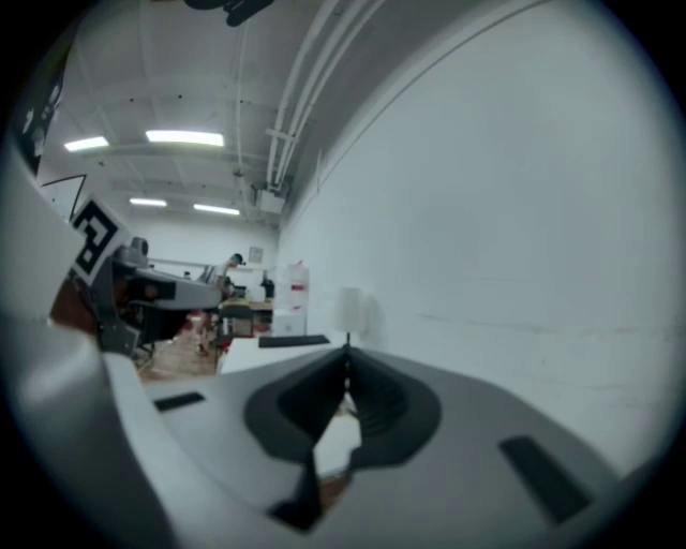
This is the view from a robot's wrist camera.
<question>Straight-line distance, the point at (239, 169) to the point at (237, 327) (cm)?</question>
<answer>302.0 cm</answer>
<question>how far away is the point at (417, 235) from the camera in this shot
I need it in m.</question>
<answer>0.506 m</answer>
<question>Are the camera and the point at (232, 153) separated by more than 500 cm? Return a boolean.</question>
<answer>false</answer>
